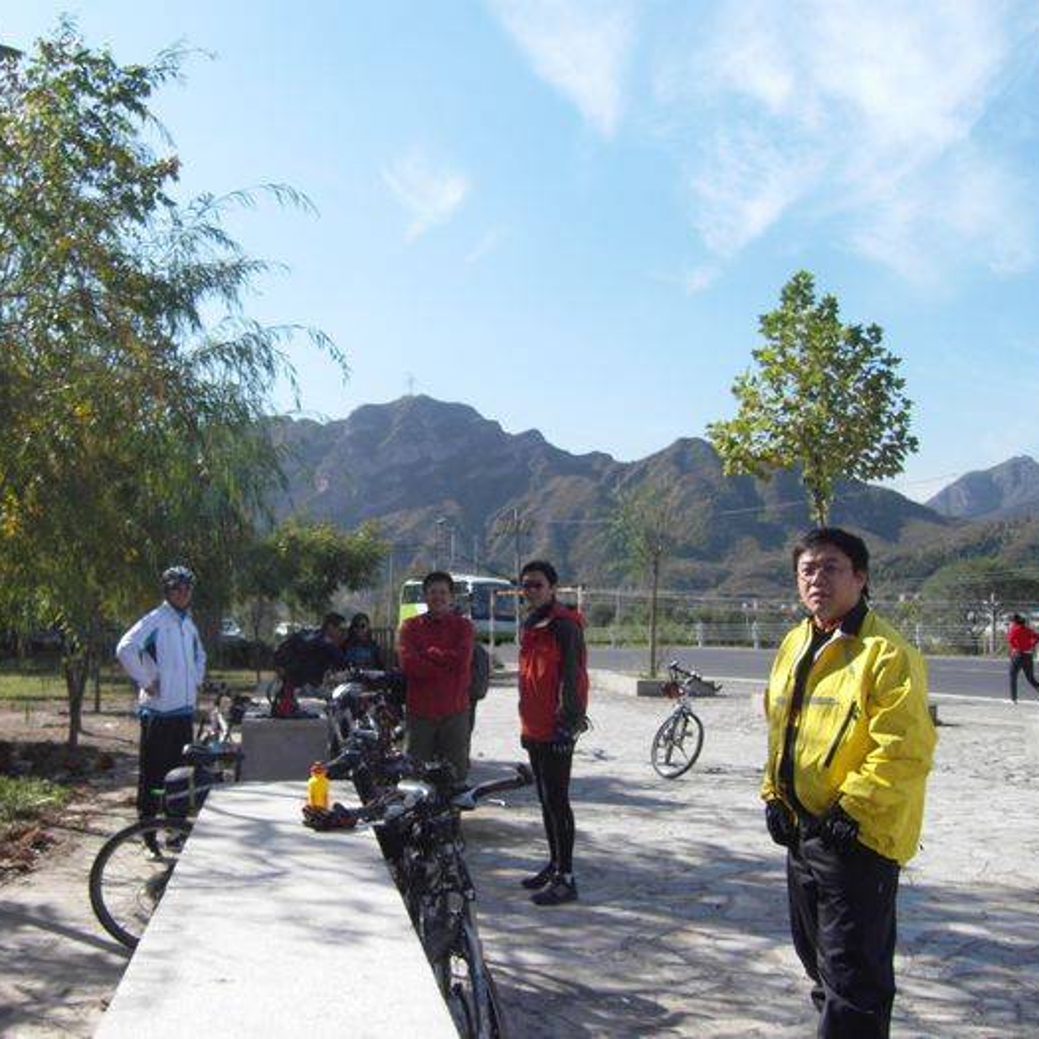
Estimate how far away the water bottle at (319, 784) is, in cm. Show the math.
Edge pixels: (319, 762), (319, 812)
Real size ≈ 17.8 cm
Apparent size = 812 - 762 = 50 px
Focal length ≈ 1120 px
Depth = focal length * real size / apparent size = 1120 * 17.8 / 50 = 398.7 cm
